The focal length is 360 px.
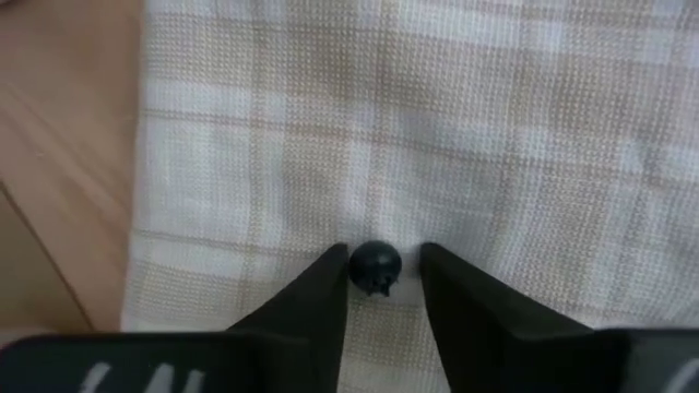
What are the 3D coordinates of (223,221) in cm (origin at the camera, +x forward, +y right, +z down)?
(11.0, -4.2, 0.7)

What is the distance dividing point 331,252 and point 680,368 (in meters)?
0.07

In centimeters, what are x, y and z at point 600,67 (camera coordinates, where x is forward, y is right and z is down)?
(9.3, 6.5, -3.5)

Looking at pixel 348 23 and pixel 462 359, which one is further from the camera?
pixel 348 23

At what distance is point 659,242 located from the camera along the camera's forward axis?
0.10 metres

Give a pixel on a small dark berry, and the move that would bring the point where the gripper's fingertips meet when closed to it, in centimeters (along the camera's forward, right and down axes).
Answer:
(375, 268), offset (-1.0, -0.5, 0.1)

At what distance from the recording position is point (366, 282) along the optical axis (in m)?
0.10

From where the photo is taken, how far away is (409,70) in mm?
98

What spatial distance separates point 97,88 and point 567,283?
0.18 meters

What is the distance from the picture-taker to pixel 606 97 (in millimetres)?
94

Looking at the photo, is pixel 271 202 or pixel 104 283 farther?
pixel 104 283

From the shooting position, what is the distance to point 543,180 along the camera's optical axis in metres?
0.10

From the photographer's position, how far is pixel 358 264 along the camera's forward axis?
3.99 inches

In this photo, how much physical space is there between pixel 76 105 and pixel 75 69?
1.3 cm

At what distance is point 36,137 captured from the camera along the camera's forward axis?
0.14 metres

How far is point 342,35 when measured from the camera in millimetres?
99

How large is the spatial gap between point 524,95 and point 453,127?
2.1cm

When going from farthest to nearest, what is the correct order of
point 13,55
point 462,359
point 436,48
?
point 13,55
point 436,48
point 462,359
